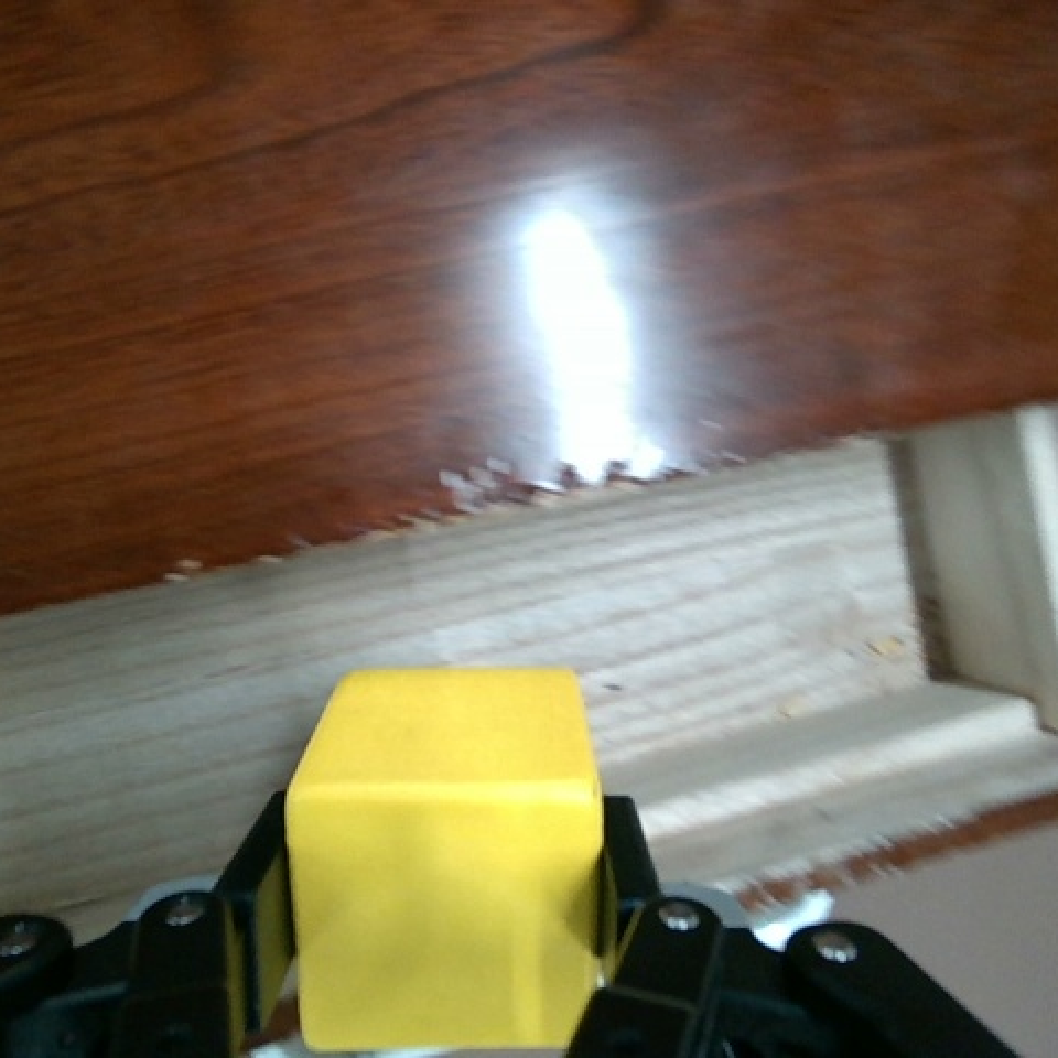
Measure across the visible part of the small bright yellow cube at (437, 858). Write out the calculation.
Actual size ≈ 5.1 cm
Edge pixels: (286, 863), (612, 853)
Apparent size = √((612 − 286)² + (863 − 853)²) = 326 px
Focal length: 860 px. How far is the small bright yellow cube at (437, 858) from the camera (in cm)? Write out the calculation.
Distance = focal length × actual size ÷ apparent size = 860 × 5.1 ÷ 326 = 13.5 cm
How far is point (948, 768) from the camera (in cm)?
22.8
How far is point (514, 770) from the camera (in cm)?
13.9
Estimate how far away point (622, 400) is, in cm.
17.3
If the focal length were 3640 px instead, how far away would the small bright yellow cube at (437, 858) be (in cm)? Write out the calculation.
Distance = focal length × actual size ÷ apparent size = 3640 × 5.1 ÷ 326 = 56.9 cm
